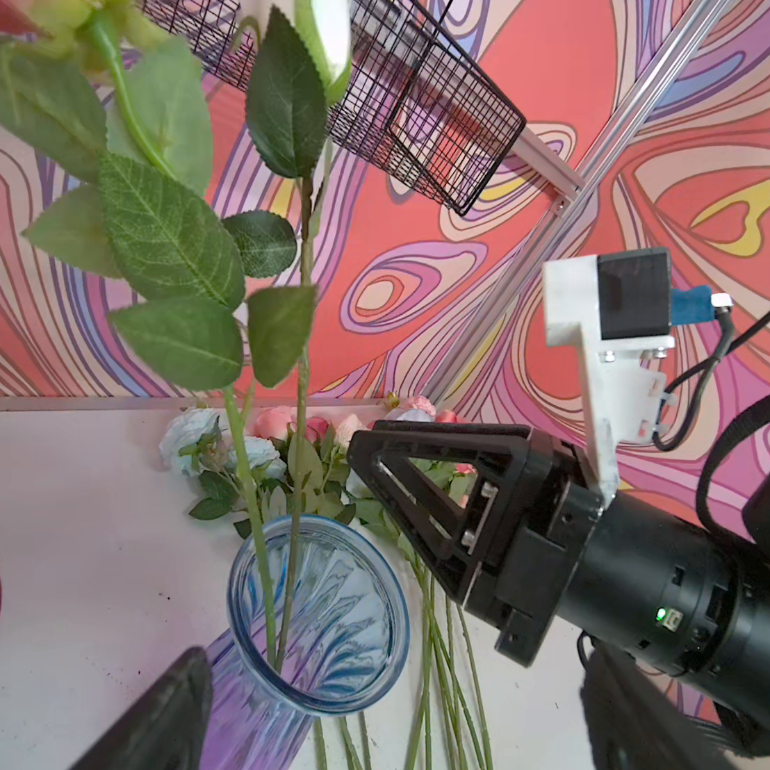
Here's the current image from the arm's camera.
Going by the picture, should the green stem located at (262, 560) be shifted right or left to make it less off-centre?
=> Right.
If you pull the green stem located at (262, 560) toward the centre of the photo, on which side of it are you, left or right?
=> Right.
